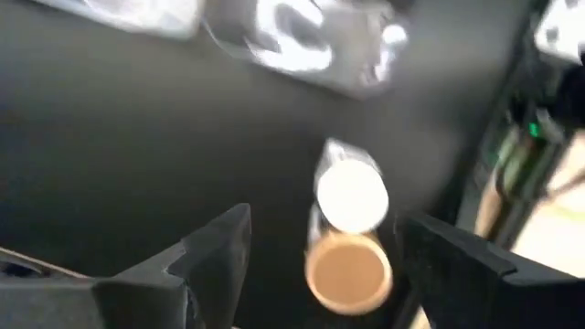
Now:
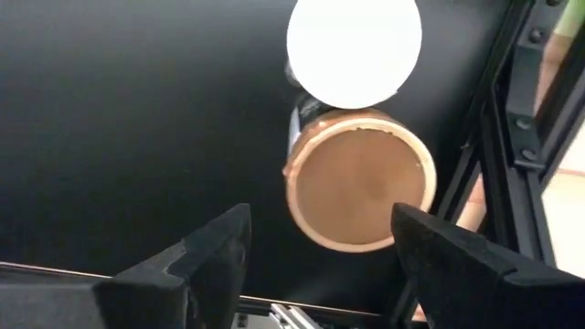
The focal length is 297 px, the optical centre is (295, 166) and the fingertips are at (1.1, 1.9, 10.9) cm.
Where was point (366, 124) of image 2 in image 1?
[356, 243]
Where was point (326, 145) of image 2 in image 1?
[335, 251]
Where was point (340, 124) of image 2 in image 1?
[343, 242]
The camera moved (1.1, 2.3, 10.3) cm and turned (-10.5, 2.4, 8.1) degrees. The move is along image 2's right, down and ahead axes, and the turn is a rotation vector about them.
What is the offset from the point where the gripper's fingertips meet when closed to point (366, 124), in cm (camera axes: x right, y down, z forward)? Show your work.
Match in image 1: (356, 243)
Lens distortion: small
Without the rotation = (356, 243) rotated by (10.5, -2.4, -8.1) degrees = (348, 179)
Parallax in y = 179 - 124 = 55 px
Pixels from centre = 179 - 166 = 13 px
Depth = (focal length * move down - pixels from centre * move ahead) / parallax = (297 * 2.3 - 13 * 10.3) / 55 = (683.1 - 133.9) / 55 = 549.2 / 55 = 10.0 cm
Right of the camera = (x - centre x) * depth / focal length = (366 - 295) * 10.0 / 297 = 2.4 cm
Down from the camera = (y - centre y) * depth / focal length = (124 - 166) * 10.0 / 297 = -1.4 cm
From the fingertips = (right, down, depth) - fingertips = (2.4, -1.4, 10.0) - (1.1, 1.9, 10.9) = (1.3, -3.3, -0.9) cm
Between the fingers? no
